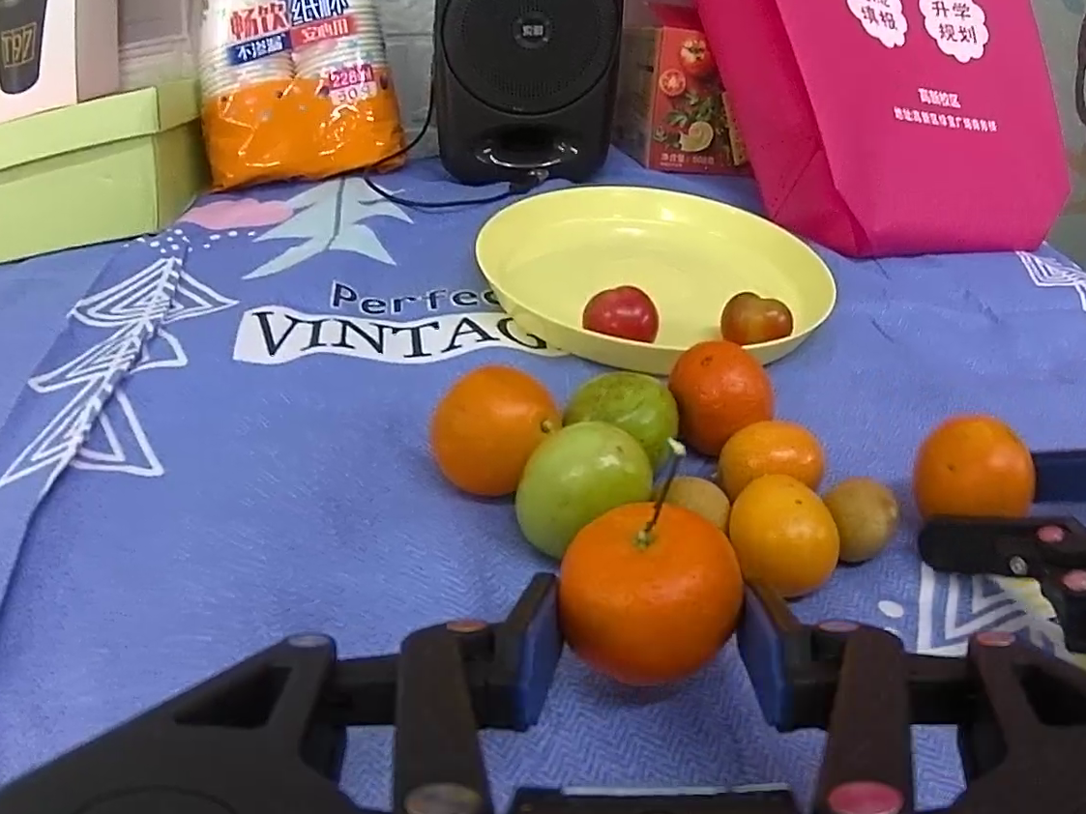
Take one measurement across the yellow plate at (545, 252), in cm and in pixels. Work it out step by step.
Physical size ≈ 17.7 cm
Edge pixels: (476, 252), (830, 309)
Size in pixels = √((830 - 476)² + (309 - 252)²) = 359 px
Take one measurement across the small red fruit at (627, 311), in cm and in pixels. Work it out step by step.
Physical size ≈ 3.1 cm
Edge pixels: (586, 303), (658, 318)
Size in pixels = √((658 - 586)² + (318 - 303)²) = 74 px
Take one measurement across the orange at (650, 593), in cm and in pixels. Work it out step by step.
Physical size ≈ 3.7 cm
Edge pixels: (650, 504), (650, 683)
Size in pixels = 683 - 504 = 179 px
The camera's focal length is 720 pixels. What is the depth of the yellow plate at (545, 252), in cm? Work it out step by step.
Depth = focal length × physical size / size in pixels = 720 × 17.7 / 359 = 35.5 cm
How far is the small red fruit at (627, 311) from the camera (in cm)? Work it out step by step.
Depth = focal length × physical size / size in pixels = 720 × 3.1 / 74 = 30.2 cm
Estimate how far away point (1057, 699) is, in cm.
7.9
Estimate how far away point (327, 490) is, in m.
0.217
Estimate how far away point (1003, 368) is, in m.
0.352
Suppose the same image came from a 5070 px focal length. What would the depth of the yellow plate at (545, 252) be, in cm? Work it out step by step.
Depth = focal length × physical size / size in pixels = 5070 × 17.7 / 359 = 250.0 cm
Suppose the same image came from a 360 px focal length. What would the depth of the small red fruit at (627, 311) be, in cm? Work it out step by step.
Depth = focal length × physical size / size in pixels = 360 × 3.1 / 74 = 15.1 cm
